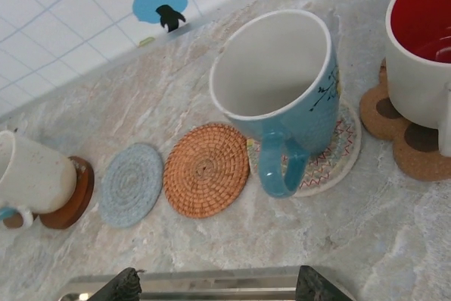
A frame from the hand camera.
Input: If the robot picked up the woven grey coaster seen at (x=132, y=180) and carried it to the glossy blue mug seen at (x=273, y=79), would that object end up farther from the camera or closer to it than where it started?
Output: closer
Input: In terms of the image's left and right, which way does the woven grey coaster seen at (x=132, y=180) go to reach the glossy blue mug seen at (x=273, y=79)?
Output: right
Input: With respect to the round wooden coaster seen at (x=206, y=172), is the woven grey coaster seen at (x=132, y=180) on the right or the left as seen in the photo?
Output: left
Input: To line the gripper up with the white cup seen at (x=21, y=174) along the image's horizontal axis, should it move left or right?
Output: left
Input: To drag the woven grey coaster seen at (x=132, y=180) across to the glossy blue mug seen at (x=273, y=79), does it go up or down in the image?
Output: up
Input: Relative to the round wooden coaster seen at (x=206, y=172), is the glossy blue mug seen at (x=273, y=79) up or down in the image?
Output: up
